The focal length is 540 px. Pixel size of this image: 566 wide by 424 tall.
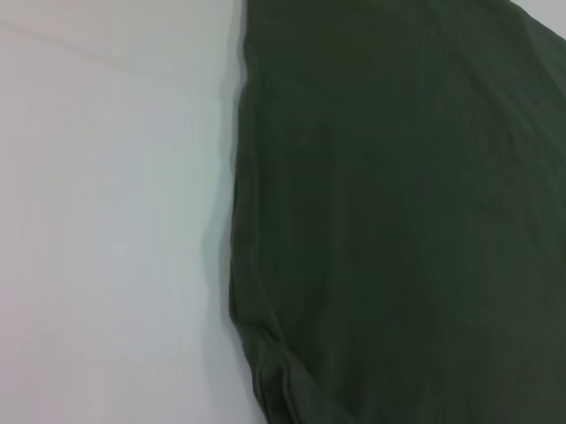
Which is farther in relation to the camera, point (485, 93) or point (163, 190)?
point (485, 93)

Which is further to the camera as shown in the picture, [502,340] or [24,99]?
[502,340]

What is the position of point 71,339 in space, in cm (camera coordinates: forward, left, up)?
(19.2, 7.3, -4.4)

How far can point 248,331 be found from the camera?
223mm

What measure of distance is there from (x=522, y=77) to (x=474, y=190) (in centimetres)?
18.5

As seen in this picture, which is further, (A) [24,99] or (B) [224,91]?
(B) [224,91]

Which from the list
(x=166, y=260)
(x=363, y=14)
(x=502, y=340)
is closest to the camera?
(x=166, y=260)

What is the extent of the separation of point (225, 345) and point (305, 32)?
0.23 meters

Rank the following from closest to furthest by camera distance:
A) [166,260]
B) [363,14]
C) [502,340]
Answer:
1. [166,260]
2. [502,340]
3. [363,14]

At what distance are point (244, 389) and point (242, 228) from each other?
0.07 meters

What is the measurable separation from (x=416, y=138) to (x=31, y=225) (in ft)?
0.80

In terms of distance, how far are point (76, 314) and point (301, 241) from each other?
0.358 feet

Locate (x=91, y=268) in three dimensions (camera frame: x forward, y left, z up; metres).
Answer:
(0.209, 0.072, -0.021)

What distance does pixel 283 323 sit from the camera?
23.3cm

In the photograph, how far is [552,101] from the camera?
48.3 centimetres

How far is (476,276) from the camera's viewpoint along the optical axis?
308 millimetres

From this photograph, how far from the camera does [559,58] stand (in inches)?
21.57

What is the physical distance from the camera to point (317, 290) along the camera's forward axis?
0.25 metres

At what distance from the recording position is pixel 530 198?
1.244 feet

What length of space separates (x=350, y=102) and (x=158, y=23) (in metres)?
0.13

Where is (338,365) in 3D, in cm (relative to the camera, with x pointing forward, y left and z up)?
(23.1, -2.6, -6.4)

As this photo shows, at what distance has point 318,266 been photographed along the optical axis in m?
0.26

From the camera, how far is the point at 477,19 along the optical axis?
50.3 cm
